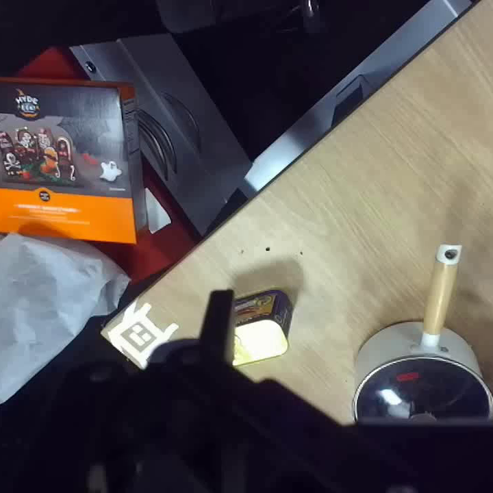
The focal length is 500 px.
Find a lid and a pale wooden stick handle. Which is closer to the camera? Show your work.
Lid: pixel (422, 387), depth: about 59.8 cm
Pale wooden stick handle: pixel (444, 272), depth: about 53.4 cm
Compare the depths: 53.4 < 59.8
Closer: pale wooden stick handle
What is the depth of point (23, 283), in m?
0.819
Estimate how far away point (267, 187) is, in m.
0.630
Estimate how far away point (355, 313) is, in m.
0.686
